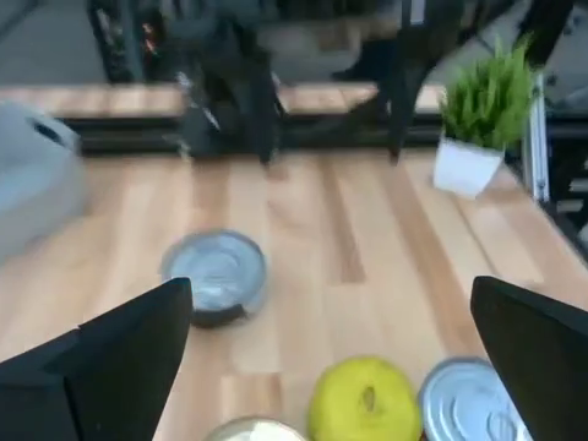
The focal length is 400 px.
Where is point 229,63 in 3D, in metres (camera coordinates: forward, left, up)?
(0.251, 0.040, 0.099)

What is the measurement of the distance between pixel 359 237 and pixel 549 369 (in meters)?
0.341

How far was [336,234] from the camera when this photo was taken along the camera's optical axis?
0.420 m

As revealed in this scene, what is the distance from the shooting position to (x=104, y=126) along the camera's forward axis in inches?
20.86

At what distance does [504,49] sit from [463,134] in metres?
0.089

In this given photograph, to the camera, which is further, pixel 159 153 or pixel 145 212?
pixel 159 153

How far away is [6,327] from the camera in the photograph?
32.8cm

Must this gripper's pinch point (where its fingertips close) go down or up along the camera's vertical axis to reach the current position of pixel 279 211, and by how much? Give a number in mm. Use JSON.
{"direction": "up", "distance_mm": 30}

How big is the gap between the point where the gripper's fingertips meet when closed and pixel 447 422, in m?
0.204

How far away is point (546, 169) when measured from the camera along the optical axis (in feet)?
1.561

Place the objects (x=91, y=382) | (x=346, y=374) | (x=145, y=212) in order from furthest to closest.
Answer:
(x=145, y=212) → (x=346, y=374) → (x=91, y=382)

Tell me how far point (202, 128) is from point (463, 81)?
0.305m

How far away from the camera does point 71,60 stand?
2.686 m

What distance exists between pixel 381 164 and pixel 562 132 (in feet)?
0.903

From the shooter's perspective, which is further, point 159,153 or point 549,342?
point 159,153

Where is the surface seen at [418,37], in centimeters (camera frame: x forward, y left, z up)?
(22.1, -7.0, 10.3)

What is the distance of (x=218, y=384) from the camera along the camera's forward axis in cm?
30.1

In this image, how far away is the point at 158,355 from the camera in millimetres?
85

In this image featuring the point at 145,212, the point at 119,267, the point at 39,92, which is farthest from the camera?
the point at 39,92

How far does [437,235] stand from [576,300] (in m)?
0.139

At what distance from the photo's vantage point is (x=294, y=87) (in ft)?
2.152

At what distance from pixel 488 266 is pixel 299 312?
19.9cm

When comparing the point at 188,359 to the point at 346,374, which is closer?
the point at 346,374

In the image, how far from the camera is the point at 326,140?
518mm

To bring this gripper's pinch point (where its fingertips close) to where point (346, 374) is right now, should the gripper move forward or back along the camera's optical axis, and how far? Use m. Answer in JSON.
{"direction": "forward", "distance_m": 0.135}

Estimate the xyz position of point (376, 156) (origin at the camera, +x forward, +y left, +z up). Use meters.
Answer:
(0.528, -0.110, 0.086)

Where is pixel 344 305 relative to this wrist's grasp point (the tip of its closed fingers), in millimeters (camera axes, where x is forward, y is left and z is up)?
(247, -34, -56)
